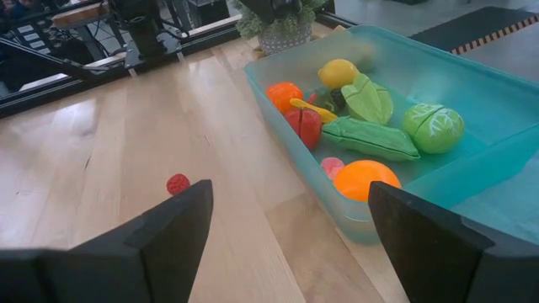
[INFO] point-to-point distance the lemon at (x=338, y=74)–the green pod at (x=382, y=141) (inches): 5.2
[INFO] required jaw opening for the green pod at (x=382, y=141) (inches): 1.2
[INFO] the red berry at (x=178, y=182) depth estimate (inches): 11.3
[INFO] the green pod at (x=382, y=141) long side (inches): 3.6
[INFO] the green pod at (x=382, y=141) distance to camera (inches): 10.3
